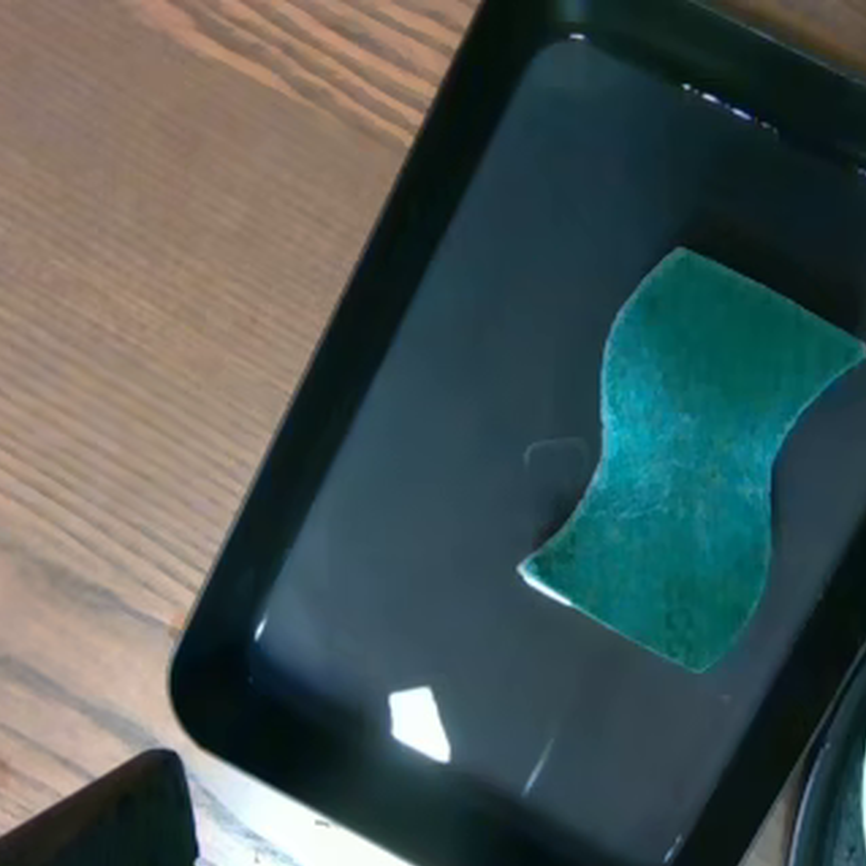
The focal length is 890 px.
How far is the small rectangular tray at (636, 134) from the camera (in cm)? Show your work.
Actual size ≈ 27.5 cm
Opposite edges: (417, 861), (815, 64)
Size in the image = √((815 − 417)² + (861 − 64)²) = 891 px
Distance = focal length × actual size / size in the image = 890 × 27.5 / 891 = 27.5 cm
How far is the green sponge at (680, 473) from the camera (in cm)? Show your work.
Actual size ≈ 11.3 cm
Opposite edges: (613, 629), (761, 288)
Size in the image = √((761 − 613)² + (629 − 288)²) = 372 px
Distance = focal length × actual size / size in the image = 890 × 11.3 / 372 = 27.0 cm
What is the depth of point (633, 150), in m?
0.29
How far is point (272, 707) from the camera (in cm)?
31.6
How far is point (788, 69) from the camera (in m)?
0.26
